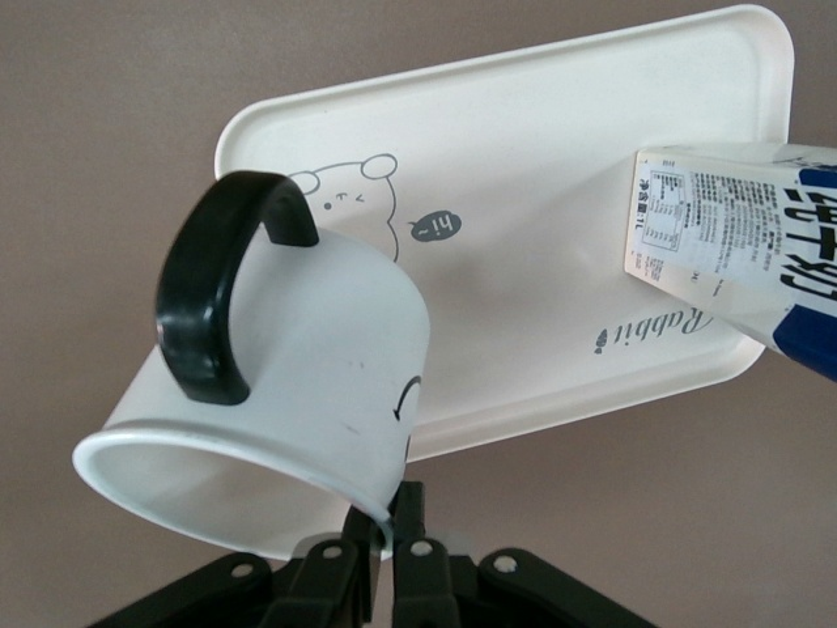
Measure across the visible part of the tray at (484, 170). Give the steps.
Physical size ≈ 21.9 cm
Edges: (493, 55), (566, 422)
Apparent size = √((566 - 493)² + (422 - 55)²) = 374 px
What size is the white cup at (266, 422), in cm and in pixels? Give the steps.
Physical size ≈ 10.9 cm
Edges: (211, 540), (354, 241)
Apparent size = √((354 - 211)² + (540 - 241)²) = 331 px
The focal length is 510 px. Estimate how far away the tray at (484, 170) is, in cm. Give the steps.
Distance from the camera = focal length × physical size / apparent size = 510 × 21.9 / 374 = 29.9 cm
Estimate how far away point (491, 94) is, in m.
0.26
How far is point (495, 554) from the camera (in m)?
0.11
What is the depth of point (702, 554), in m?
0.40
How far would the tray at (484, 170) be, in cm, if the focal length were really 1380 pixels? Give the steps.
Distance from the camera = focal length × physical size / apparent size = 1380 × 21.9 / 374 = 80.8 cm
